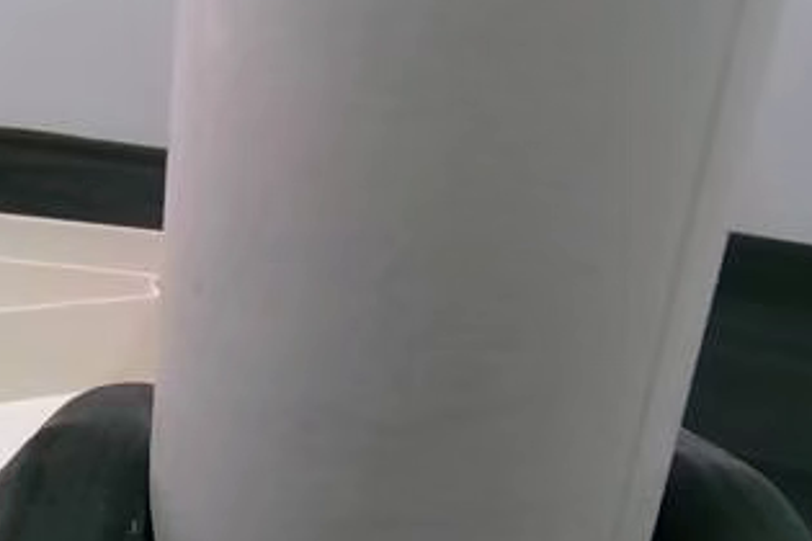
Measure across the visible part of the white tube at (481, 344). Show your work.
Actual size ≈ 3.2 cm
Edges: (167, 325), (691, 358)
Size in pixels = √((691 − 167)² + (358 − 325)²) = 525 px
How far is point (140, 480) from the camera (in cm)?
7.1
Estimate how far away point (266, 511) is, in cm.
6.1
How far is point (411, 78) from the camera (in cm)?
5.4
